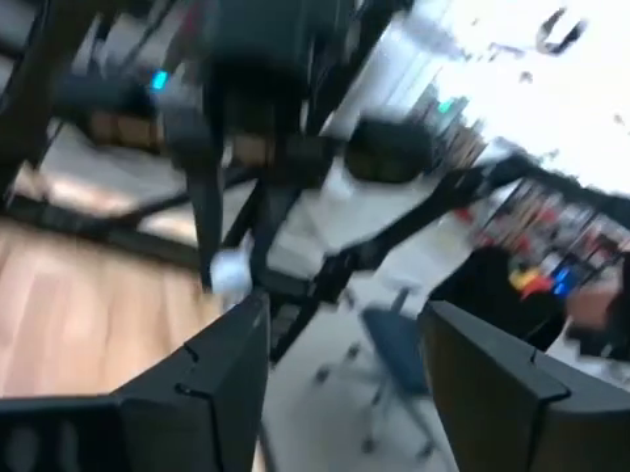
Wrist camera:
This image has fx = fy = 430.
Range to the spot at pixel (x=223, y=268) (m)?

0.196

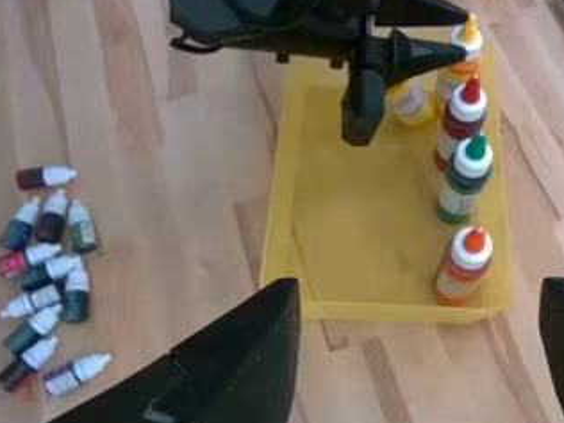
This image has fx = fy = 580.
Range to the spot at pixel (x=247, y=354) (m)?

0.076

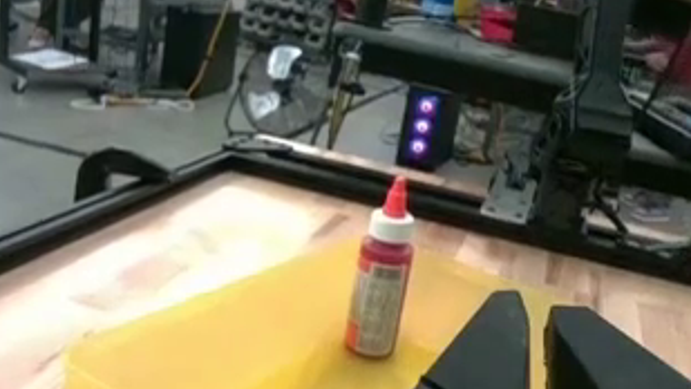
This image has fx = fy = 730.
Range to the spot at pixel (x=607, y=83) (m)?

0.692

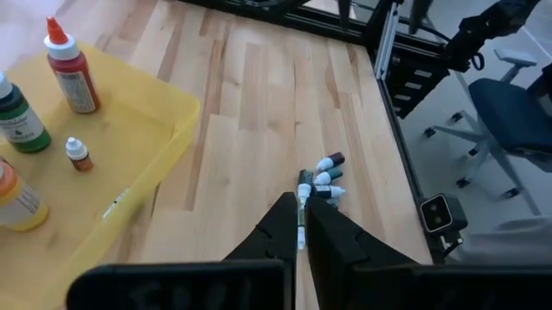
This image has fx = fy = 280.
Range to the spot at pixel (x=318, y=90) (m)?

0.508

